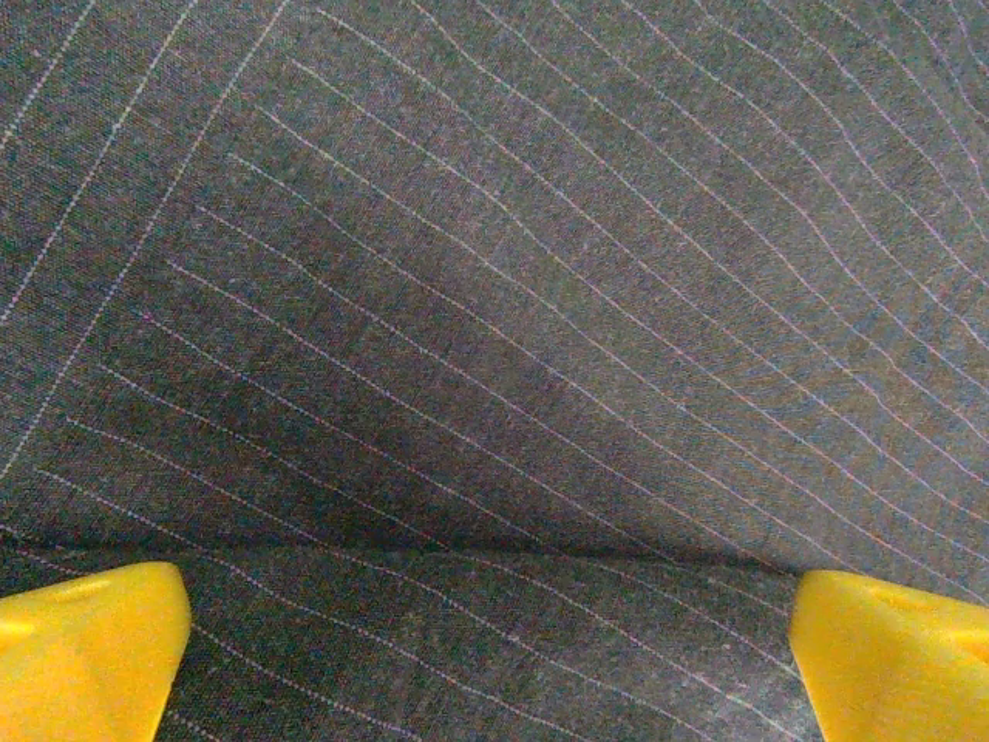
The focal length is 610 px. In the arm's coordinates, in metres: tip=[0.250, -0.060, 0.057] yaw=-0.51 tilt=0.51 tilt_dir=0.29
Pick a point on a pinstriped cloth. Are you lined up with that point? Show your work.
Pinstriped cloth: at (492, 336)
Where the gripper would land: (417, 513)
Error right in the image ≈ 0.017 m
Error up in the image ≈ 0.039 m
Image right, in the arm's axes = (cos(yaw), sin(yaw)) = (cos(-0.51), sin(-0.51)) = (0.873, -0.488)
Image up, in the arm's axes = (-sin(yaw), cos(yaw)) = (0.488, 0.873)
Move = error right × image right + error up × image up = 0.017 × (0.873, -0.488) + 0.039 × (0.488, 0.873) = (0.034, 0.026) m
Target = tip + move = (0.250, -0.060) + (0.034, 0.026) = (0.284, -0.034) m
Distance to move = √(0.034² + 0.026²) = 0.043 m
Lined up (within 0.02 m)? 0.043 ≥ 0.02, so no
